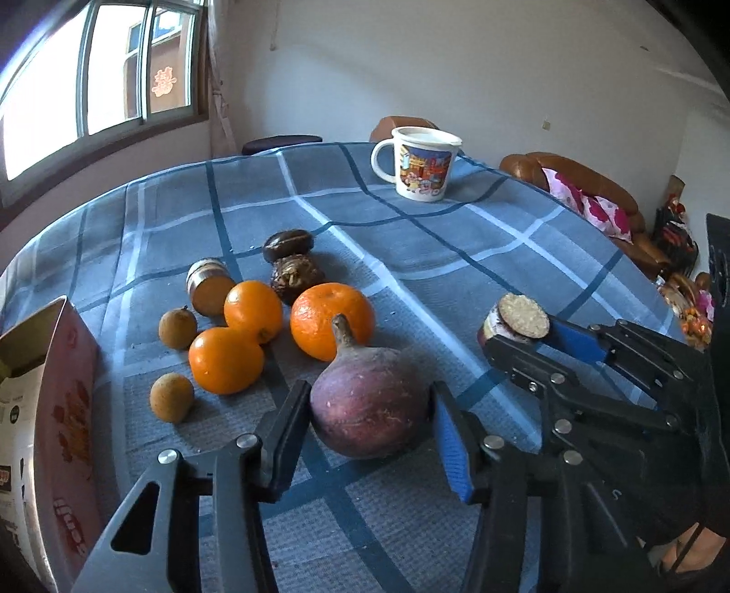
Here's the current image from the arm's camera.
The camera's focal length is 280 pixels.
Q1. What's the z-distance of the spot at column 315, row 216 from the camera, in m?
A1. 0.290 metres or so.

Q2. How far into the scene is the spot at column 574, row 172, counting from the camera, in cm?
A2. It's 185.7 centimetres away.

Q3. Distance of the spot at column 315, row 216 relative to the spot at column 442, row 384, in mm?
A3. 240 millimetres or so.

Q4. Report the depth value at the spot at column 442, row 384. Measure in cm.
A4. Close to 11.2 centimetres.

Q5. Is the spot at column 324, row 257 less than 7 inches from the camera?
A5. no

